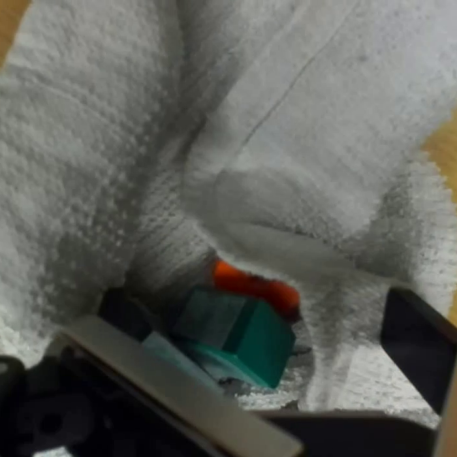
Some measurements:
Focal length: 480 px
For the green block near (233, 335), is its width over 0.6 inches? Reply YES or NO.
YES.
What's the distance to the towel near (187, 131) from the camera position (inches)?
Approximately 6.4 inches.
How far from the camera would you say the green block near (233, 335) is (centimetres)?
Approximately 16.4 centimetres.
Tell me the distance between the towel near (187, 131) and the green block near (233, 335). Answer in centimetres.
Approximately 7.1 centimetres.
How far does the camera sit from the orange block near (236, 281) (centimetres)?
Approximately 17.9 centimetres.
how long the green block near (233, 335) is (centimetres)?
Approximately 4.4 centimetres.
